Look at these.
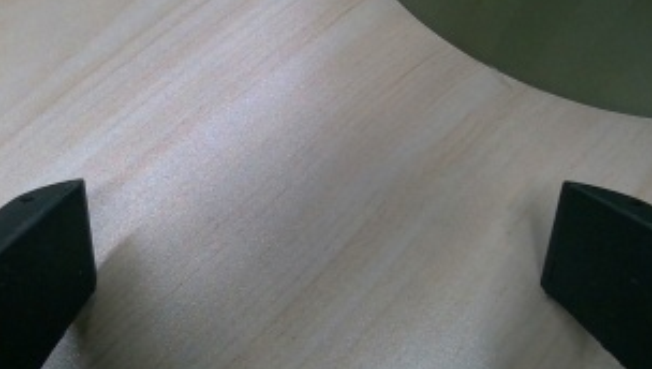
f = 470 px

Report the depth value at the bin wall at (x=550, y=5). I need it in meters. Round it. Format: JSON {"answer_m": 0.11}
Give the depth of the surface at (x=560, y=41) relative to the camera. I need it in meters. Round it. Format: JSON {"answer_m": 0.11}
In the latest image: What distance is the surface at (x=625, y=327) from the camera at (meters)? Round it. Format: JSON {"answer_m": 0.08}
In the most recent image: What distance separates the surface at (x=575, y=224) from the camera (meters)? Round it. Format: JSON {"answer_m": 0.08}
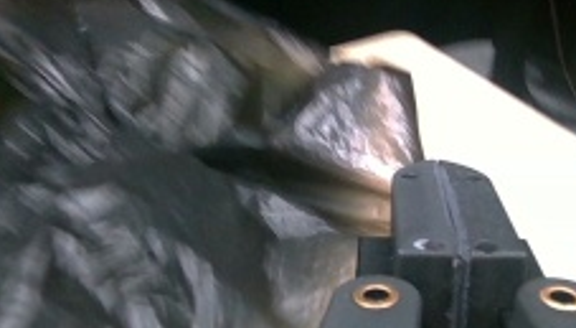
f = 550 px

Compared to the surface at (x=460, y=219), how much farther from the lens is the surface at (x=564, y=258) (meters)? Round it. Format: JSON {"answer_m": 0.31}
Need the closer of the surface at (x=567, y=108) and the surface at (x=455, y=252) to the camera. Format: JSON {"answer": "surface at (x=455, y=252)"}
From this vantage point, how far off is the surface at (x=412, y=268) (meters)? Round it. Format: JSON {"answer_m": 0.08}
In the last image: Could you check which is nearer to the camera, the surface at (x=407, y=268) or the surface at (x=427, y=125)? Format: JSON {"answer": "surface at (x=407, y=268)"}
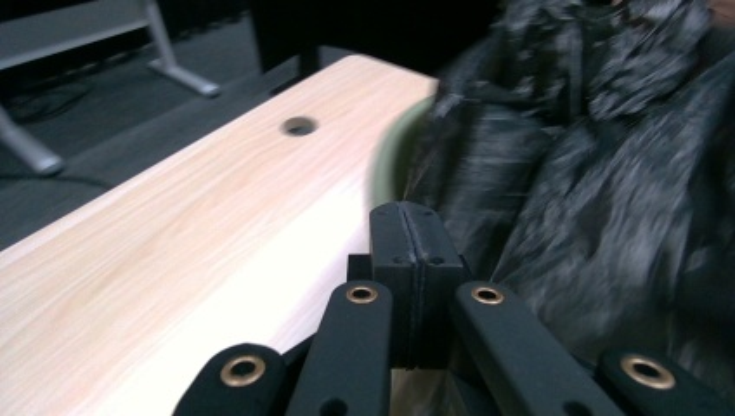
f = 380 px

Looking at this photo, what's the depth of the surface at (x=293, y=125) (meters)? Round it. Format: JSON {"answer_m": 0.54}
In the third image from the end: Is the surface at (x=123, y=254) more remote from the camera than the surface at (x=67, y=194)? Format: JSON {"answer": true}
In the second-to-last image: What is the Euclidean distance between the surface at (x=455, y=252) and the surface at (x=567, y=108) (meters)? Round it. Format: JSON {"answer_m": 1.78}
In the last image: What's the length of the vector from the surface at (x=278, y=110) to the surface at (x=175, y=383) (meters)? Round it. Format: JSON {"answer_m": 0.39}
